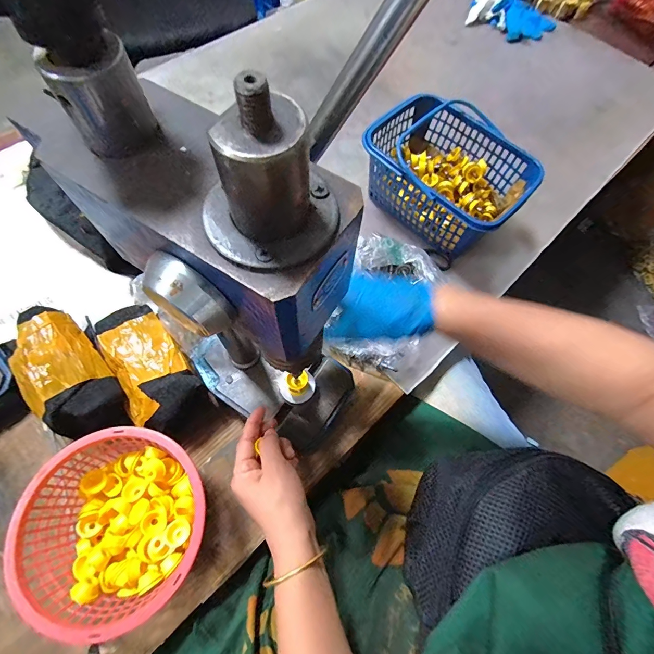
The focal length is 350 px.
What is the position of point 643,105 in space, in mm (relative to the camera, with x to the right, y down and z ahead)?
(693, -485, 773)

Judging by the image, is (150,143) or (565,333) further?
(565,333)

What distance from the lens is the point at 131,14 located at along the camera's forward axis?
1.104 meters

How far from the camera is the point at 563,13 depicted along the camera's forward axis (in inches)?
33.78

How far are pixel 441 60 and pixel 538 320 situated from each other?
780 mm

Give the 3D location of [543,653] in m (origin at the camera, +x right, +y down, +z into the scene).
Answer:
(0.117, 0.176, 0.191)

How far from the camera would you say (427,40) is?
0.812 meters

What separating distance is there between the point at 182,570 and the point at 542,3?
131.8 cm

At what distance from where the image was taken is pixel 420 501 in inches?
14.85

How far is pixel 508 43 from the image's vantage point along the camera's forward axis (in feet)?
2.653

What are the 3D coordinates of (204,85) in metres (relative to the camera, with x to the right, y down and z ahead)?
(-0.242, -0.476, 0.696)

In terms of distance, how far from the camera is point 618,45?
0.830 m

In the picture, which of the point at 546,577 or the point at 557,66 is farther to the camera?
the point at 557,66

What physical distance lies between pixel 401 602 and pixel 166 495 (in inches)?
10.19

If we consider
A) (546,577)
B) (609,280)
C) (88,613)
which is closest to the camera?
(546,577)

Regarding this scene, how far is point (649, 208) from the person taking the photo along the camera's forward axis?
3.958 ft

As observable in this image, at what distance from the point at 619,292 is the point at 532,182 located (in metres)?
1.113

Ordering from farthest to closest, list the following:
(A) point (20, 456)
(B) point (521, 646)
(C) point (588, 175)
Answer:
(C) point (588, 175) → (A) point (20, 456) → (B) point (521, 646)

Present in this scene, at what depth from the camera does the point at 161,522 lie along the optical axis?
378 millimetres

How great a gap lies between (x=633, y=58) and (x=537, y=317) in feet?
3.218

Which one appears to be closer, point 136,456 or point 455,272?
point 136,456

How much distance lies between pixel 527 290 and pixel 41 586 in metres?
1.515

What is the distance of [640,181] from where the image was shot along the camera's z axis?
1.160 meters
